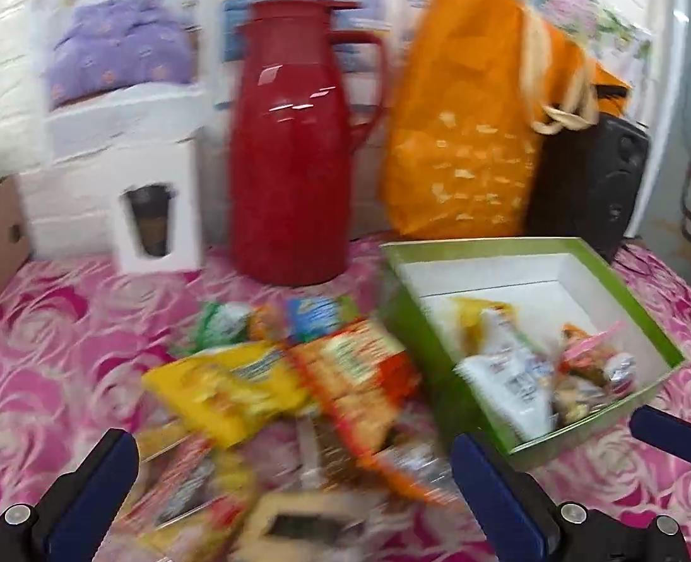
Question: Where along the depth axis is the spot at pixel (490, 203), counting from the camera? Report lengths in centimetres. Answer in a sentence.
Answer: I'd estimate 46.7 cm.

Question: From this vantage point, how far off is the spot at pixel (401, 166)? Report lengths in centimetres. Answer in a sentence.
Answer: That's 38.7 cm.

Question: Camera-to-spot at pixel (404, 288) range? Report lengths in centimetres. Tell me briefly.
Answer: Somewhere near 30.7 cm.

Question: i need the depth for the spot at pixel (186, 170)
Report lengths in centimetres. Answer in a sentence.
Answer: The spot at pixel (186, 170) sits about 34.6 cm away.

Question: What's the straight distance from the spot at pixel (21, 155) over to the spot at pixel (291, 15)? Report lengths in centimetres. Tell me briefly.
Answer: 37.1 cm

